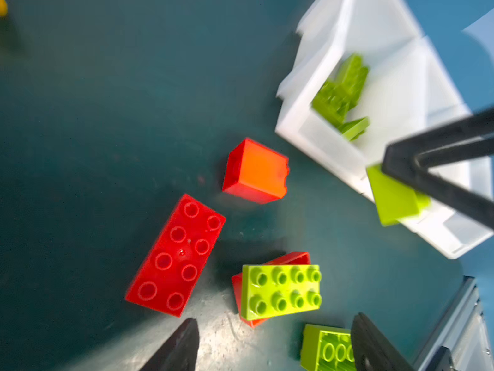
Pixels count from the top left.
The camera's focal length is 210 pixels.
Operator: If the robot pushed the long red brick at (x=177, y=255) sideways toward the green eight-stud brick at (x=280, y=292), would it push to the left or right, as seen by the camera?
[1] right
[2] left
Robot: [1] right
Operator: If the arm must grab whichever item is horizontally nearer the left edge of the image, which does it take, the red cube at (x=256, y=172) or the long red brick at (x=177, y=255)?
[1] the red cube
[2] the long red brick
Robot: [2] the long red brick
